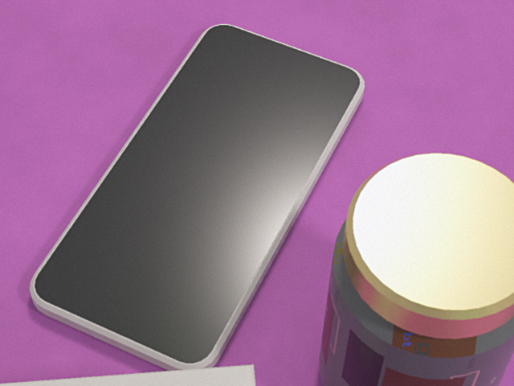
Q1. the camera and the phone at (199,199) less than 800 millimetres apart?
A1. yes

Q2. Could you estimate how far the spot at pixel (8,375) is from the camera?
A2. Around 382 millimetres.

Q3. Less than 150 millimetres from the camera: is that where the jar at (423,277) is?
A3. no

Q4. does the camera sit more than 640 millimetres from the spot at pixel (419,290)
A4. no

